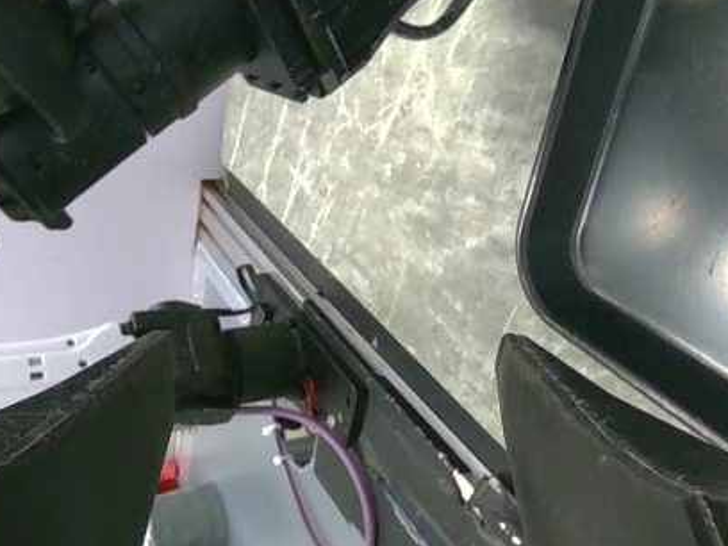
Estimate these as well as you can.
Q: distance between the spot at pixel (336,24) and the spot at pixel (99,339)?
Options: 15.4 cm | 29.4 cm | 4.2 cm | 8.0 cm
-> 29.4 cm
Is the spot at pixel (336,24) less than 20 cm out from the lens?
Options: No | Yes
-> No
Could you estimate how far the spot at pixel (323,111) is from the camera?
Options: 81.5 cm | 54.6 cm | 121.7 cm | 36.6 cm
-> 54.6 cm
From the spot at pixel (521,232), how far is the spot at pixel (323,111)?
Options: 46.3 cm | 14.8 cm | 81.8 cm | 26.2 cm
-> 26.2 cm
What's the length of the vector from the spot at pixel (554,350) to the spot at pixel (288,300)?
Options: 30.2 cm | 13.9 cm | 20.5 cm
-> 30.2 cm
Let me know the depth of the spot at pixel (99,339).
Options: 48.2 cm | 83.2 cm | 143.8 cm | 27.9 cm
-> 48.2 cm
